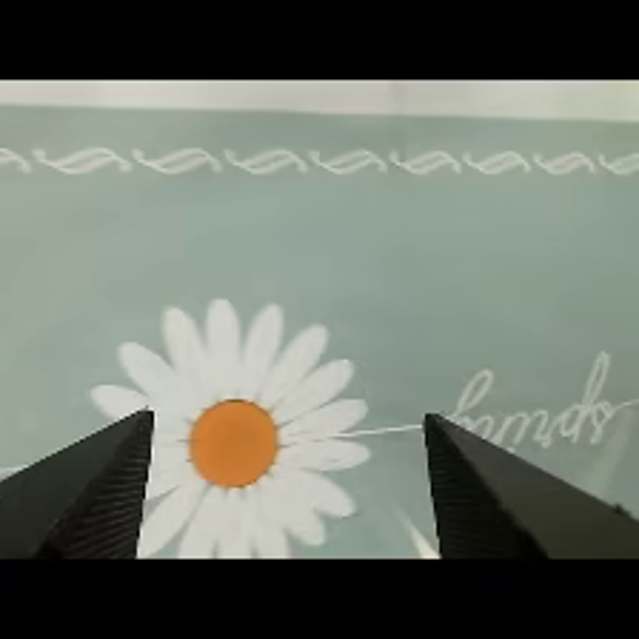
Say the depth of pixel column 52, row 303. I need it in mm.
254 mm.
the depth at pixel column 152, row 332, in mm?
266 mm.
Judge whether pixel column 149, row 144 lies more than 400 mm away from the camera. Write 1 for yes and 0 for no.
0
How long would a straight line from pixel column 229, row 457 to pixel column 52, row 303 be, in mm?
93 mm.
